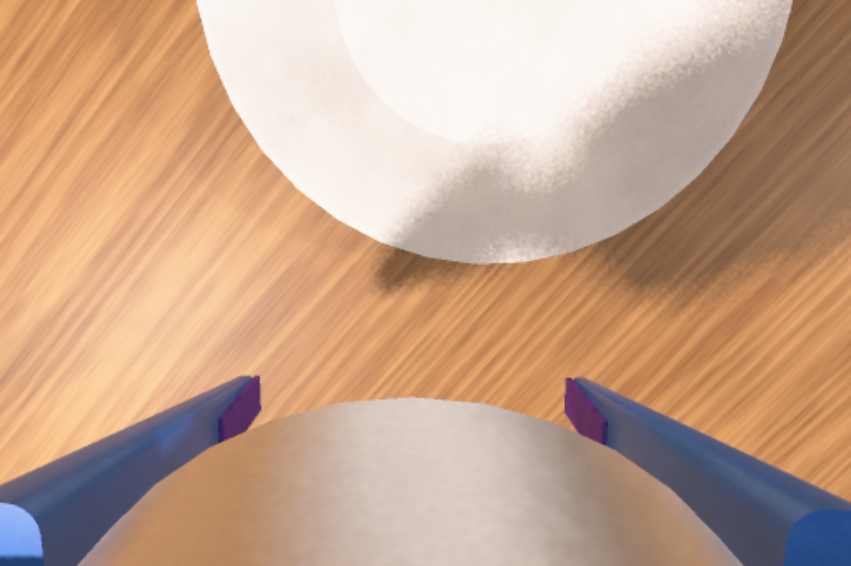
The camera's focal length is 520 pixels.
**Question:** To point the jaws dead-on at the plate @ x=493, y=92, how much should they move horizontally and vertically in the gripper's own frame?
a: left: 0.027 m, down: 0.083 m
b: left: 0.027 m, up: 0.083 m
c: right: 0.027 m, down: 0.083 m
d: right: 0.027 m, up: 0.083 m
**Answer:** d: right: 0.027 m, up: 0.083 m

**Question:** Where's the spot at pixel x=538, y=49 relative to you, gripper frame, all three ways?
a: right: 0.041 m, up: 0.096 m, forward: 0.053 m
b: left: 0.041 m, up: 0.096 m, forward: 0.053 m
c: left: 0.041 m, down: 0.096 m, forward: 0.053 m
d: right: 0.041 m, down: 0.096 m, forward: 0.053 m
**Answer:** a: right: 0.041 m, up: 0.096 m, forward: 0.053 m

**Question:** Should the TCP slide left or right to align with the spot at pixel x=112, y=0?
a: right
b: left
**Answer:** b: left

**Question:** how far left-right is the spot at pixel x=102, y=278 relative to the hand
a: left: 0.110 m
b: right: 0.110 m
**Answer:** a: left: 0.110 m

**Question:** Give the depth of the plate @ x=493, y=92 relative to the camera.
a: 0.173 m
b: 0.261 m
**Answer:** a: 0.173 m

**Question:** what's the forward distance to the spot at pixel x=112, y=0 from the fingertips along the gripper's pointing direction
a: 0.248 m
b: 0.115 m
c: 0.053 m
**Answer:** c: 0.053 m

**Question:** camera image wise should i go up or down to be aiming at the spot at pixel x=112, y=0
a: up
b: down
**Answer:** a: up

